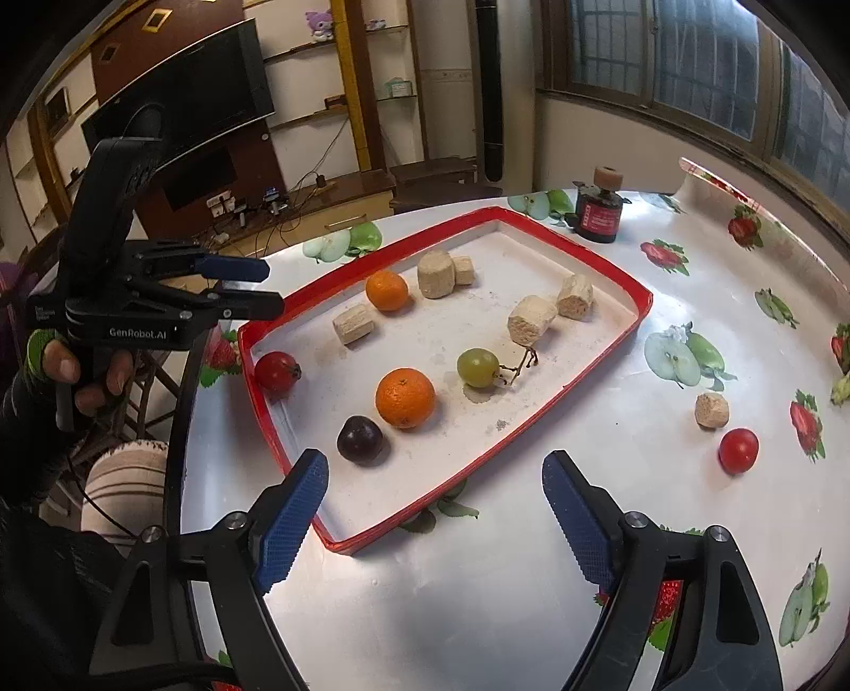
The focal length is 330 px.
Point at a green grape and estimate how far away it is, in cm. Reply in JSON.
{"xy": [476, 365], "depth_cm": 20.8}
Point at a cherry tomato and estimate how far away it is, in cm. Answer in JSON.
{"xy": [275, 372], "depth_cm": 21.5}
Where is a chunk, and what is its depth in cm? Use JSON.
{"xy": [535, 313], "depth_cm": 22.3}
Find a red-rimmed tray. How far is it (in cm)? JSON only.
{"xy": [518, 258], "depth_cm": 31.4}
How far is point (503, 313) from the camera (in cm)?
26.4
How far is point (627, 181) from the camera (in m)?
1.230
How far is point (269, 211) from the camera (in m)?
1.582
